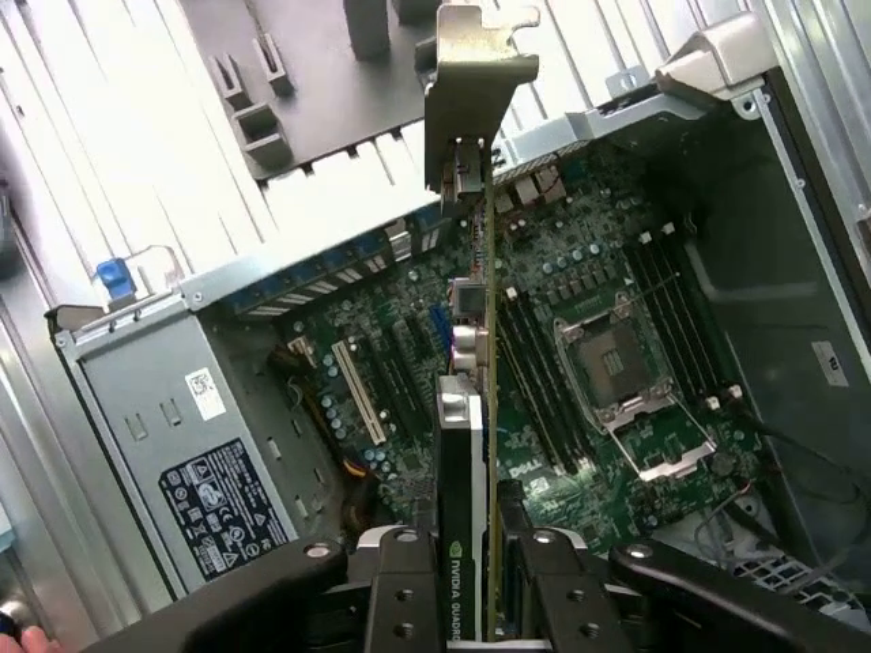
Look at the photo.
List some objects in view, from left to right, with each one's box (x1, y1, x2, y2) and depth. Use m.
- open metal computer case: [0, 1, 871, 645], 0.444 m
- black plastic panel: [181, 0, 438, 178], 0.444 m
- green motherboard: [280, 143, 761, 552], 0.437 m

